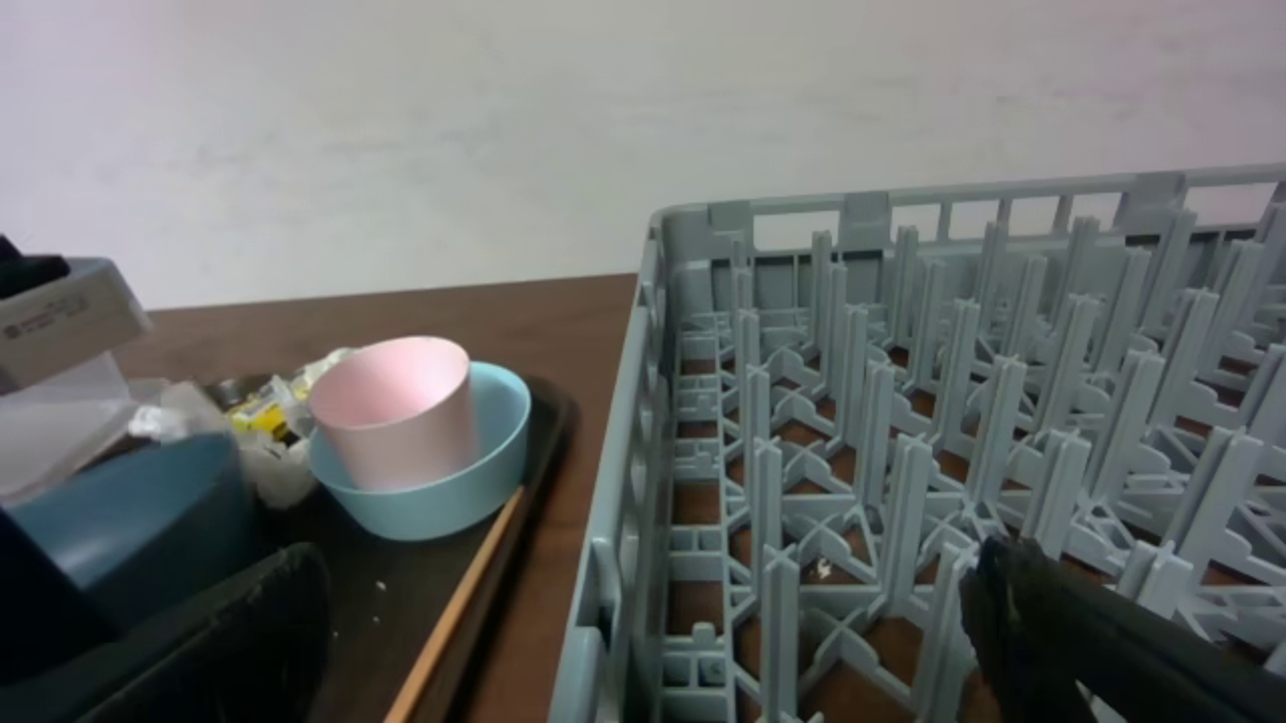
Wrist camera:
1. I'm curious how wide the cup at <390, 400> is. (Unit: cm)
My estimate is 6.6 centimetres.
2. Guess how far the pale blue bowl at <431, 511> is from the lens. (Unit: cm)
Close to 31.2 centimetres.
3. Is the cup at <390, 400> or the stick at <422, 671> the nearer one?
Should be the stick.
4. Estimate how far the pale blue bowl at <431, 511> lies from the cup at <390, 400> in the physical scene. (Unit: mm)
Somewhere around 65 millimetres.
